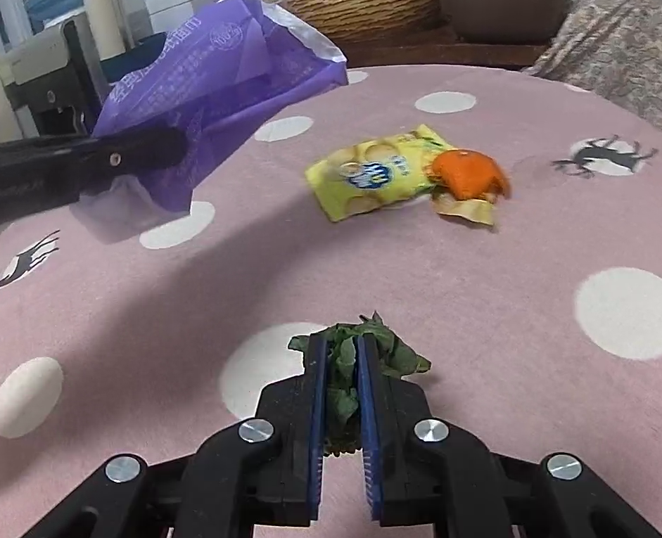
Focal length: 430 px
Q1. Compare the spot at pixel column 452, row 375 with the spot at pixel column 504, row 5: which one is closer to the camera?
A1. the spot at pixel column 452, row 375

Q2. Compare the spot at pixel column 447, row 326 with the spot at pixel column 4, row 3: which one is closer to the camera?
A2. the spot at pixel column 447, row 326

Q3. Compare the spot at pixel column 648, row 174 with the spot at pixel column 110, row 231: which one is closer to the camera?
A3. the spot at pixel column 110, row 231

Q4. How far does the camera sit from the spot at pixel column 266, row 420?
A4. 3.3 inches

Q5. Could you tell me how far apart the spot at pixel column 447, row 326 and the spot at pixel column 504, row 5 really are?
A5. 24.9 inches

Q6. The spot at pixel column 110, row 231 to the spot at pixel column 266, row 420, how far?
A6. 6.2 inches

